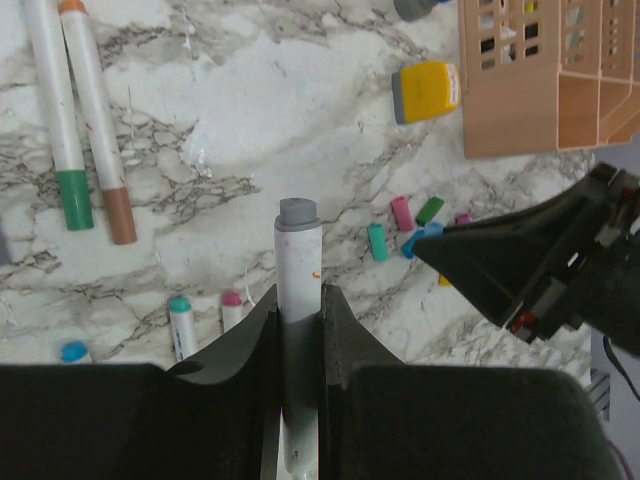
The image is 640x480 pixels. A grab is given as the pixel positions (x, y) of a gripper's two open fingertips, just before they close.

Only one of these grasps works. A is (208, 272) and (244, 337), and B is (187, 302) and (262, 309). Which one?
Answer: A

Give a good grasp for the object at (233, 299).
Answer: [[205, 307], [251, 304]]

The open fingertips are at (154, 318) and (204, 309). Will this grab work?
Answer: Yes

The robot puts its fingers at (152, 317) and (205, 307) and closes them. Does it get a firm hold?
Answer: Yes

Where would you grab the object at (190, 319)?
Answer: [[151, 331], [208, 317]]

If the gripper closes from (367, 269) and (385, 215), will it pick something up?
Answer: No

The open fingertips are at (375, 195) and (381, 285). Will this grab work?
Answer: Yes

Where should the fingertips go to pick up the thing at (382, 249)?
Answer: [[371, 214], [381, 269]]

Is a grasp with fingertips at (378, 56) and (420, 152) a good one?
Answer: No

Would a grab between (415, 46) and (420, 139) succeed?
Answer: Yes

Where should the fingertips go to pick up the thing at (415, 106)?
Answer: [[420, 127], [421, 61]]

